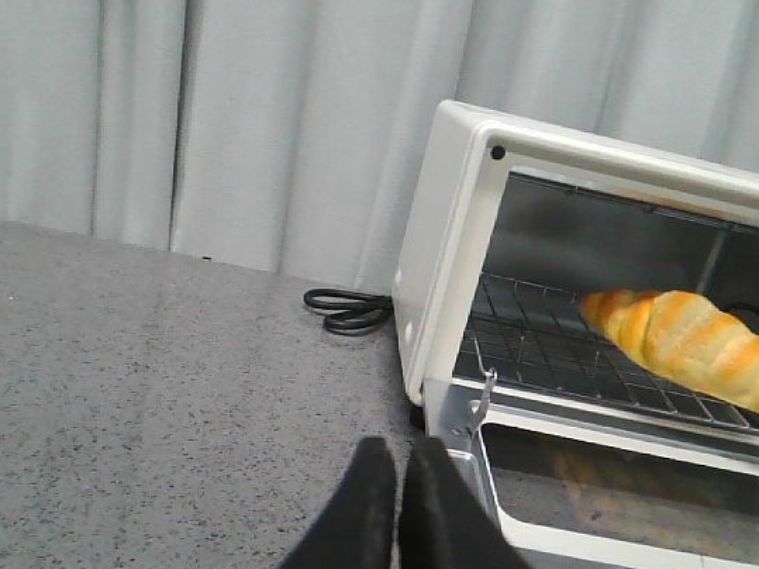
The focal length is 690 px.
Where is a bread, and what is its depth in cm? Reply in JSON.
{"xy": [673, 333], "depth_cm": 42.5}
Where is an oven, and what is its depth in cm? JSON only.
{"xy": [689, 516], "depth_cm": 43.3}
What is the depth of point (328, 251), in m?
0.71
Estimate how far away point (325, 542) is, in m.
0.08
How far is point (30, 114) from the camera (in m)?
0.63
